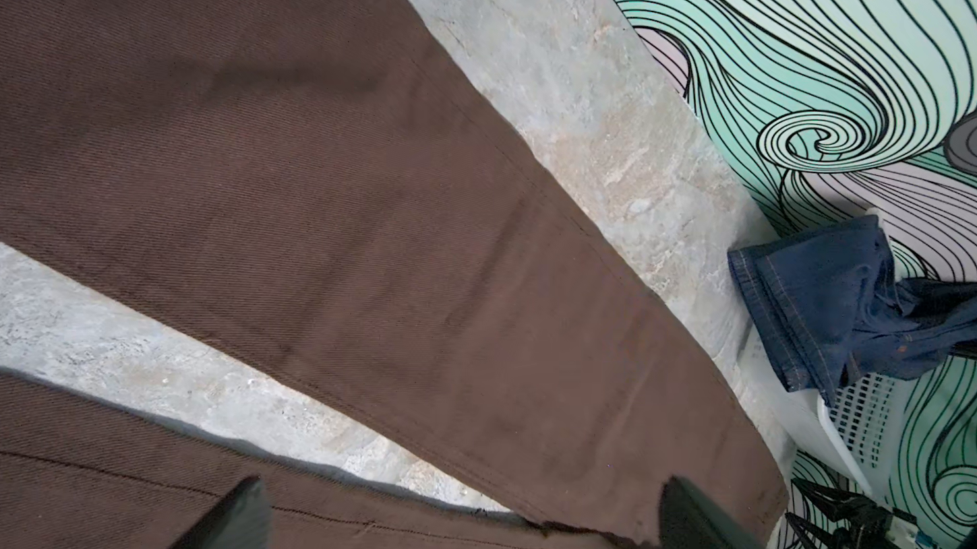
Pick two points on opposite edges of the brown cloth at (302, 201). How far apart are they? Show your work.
True size: about 22.0 cm
Opposite edges: (226, 352), (405, 0)
Size in pixels = sqrt((405 - 226)^2 + (352 - 0)^2) = 395 px
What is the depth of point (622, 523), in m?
0.457
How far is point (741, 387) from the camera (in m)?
0.602
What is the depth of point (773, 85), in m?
0.460
